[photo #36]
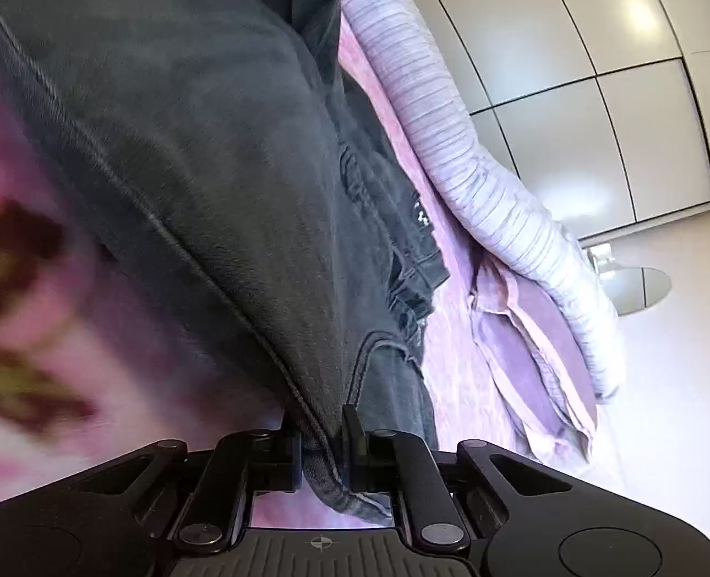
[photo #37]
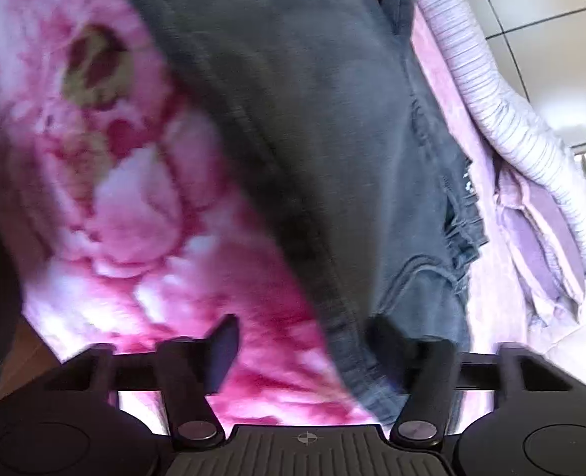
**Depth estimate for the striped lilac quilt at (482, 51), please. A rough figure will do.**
approx. 75cm

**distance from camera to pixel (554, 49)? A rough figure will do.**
approx. 146cm

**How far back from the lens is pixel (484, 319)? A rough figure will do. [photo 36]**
approx. 70cm

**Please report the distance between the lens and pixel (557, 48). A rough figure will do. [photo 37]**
approx. 144cm

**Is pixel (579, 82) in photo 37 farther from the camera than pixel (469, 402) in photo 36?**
yes

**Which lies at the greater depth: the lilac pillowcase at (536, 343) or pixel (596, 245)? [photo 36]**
pixel (596, 245)

